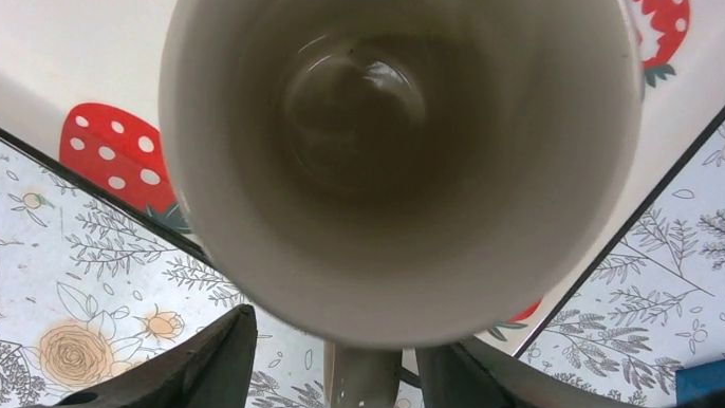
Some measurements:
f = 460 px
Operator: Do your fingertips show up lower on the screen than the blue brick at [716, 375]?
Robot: No.
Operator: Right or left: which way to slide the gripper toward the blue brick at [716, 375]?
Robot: To bring the tool in line with the blue brick at [716, 375], nudge it right.
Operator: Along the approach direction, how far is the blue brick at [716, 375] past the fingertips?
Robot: In the pointing direction, the distance still to close between the jaws and the blue brick at [716, 375] is 3.3 centimeters.
